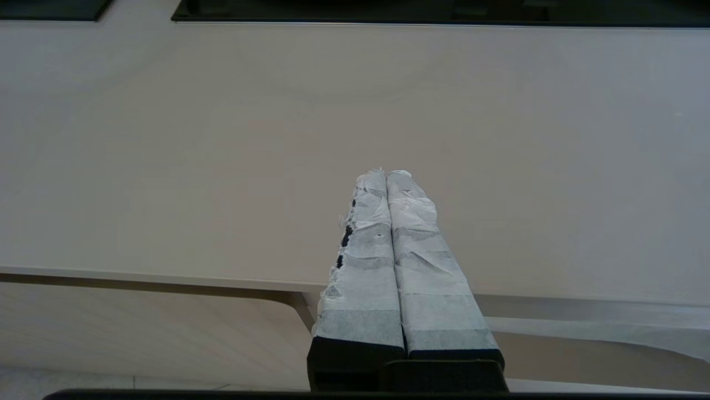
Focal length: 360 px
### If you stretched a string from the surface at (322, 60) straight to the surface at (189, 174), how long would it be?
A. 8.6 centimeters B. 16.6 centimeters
B

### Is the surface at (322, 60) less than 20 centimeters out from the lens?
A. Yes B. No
B

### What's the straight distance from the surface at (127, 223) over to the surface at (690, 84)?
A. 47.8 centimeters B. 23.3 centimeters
A

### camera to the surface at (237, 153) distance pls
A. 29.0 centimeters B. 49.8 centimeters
A

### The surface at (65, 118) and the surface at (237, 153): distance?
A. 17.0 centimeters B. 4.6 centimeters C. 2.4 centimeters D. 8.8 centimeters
A

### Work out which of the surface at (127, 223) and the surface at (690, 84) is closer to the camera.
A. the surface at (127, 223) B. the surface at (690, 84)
A

